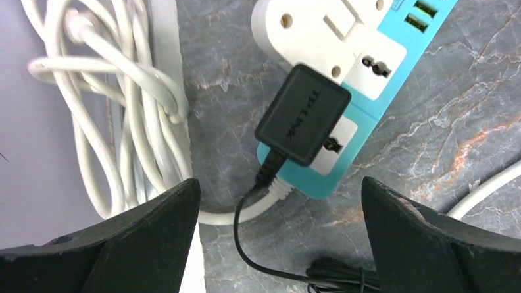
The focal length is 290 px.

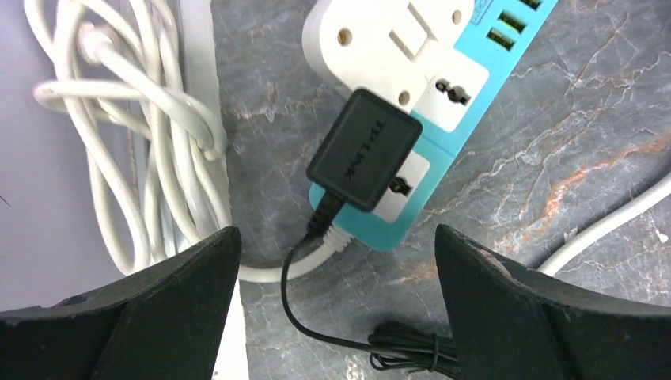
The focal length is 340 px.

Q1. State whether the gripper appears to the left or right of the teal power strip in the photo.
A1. left

